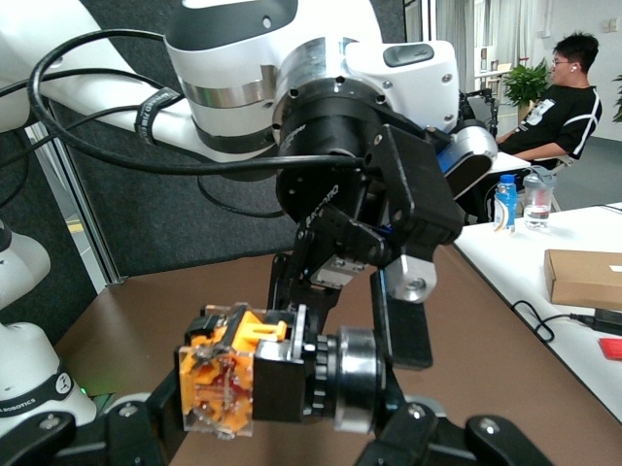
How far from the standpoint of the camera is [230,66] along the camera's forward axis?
0.258 meters

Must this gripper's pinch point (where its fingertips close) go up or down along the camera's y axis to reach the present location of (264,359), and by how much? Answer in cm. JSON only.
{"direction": "up", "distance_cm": 2.2}

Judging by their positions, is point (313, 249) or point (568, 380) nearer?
point (313, 249)

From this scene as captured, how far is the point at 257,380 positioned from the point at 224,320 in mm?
26

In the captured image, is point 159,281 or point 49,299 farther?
point 159,281

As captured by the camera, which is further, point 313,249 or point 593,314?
point 593,314

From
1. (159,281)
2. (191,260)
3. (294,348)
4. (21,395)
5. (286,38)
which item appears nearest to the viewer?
(294,348)

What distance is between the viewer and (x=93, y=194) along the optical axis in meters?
1.307

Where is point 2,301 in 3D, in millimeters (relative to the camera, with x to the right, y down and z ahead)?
(-516, 111, 618)

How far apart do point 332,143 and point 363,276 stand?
37.12 inches

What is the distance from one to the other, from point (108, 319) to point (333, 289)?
3.538 ft

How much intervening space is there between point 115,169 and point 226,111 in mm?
1180

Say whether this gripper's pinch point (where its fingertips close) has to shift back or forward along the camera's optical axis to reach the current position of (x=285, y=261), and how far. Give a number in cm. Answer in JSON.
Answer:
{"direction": "forward", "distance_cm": 11.1}

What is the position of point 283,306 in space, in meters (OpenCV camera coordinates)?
(-0.022, 0.052, 0.276)

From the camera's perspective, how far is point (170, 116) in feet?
1.086

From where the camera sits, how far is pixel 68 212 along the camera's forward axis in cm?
125.1

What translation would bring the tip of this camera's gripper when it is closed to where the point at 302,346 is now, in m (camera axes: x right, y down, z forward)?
(0.007, -0.024, -0.043)

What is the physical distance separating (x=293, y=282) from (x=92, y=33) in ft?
0.934

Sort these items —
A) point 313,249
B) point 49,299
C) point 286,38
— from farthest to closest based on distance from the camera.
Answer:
1. point 49,299
2. point 286,38
3. point 313,249

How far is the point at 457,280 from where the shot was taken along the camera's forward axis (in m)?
1.038

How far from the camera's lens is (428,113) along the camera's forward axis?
254mm

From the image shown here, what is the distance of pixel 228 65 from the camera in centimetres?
25.8

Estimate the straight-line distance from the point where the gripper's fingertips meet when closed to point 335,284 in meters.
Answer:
0.098

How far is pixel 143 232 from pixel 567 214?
152.4 cm

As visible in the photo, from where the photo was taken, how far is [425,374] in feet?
2.452

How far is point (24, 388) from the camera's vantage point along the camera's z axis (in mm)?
642

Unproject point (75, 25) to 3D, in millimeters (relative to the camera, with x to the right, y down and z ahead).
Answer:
(-211, -186, 331)
